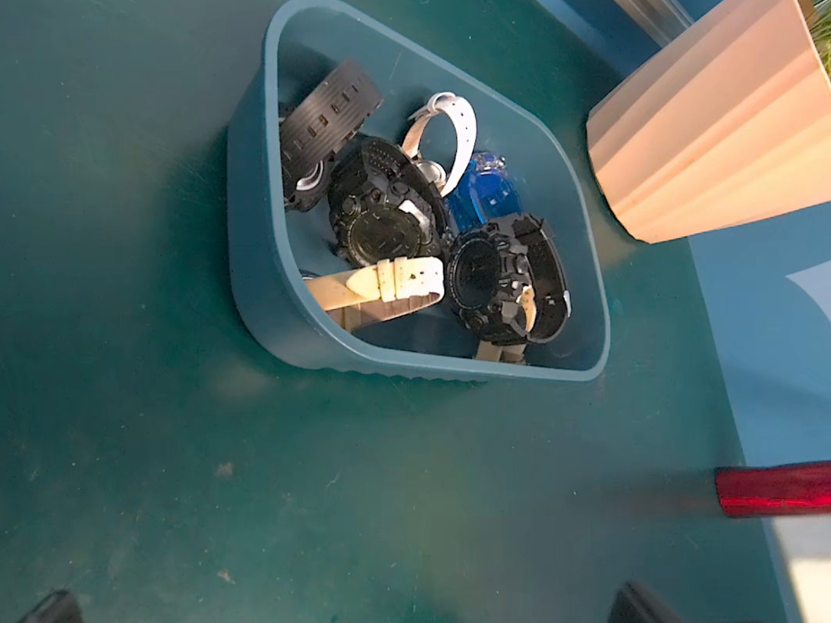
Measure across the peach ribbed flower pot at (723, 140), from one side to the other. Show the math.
True size ≈ 17.0 cm
Edges: (678, 36), (755, 220)
Apparent size = √((755 − 678)² + (220 − 36)²) = 199 px
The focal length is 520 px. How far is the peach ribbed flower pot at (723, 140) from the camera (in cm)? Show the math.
Distance from the camera = focal length × true size ÷ apparent size = 520 × 17.0 ÷ 199 = 44.4 cm
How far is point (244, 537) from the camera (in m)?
0.216
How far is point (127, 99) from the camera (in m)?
0.234
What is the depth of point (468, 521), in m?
0.295
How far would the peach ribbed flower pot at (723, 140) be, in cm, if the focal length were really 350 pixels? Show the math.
Distance from the camera = focal length × true size ÷ apparent size = 350 × 17.0 ÷ 199 = 29.9 cm
